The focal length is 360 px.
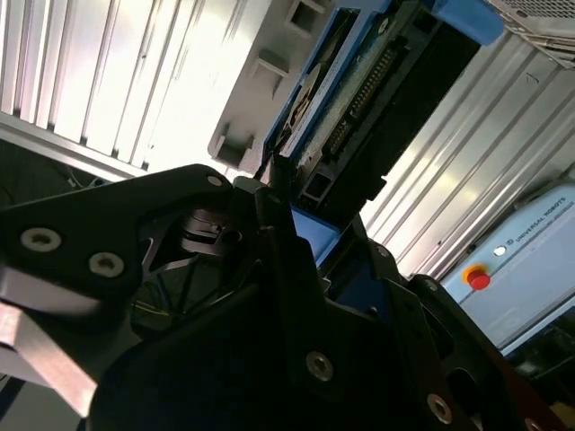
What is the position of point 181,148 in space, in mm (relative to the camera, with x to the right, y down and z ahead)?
(-135, -83, 457)

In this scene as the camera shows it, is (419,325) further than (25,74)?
No

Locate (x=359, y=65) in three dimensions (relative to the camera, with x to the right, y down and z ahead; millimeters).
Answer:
(26, -52, 126)

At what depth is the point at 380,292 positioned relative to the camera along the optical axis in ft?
0.344

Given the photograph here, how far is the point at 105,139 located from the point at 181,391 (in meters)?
0.459

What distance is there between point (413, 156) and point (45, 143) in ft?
1.563

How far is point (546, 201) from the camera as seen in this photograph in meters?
0.466

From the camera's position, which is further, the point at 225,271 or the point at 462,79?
the point at 462,79

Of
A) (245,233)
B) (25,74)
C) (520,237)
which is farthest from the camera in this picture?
(520,237)

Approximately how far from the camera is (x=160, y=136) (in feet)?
1.471

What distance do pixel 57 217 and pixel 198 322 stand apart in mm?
37

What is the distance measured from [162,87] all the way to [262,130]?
128 millimetres

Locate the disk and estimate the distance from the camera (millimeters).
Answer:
(376,99), 115 millimeters

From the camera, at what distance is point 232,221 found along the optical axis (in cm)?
11.2

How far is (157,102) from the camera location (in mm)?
425

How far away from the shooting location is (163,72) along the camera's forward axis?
40.8 cm

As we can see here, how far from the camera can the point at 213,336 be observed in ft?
0.233

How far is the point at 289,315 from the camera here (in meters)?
0.074
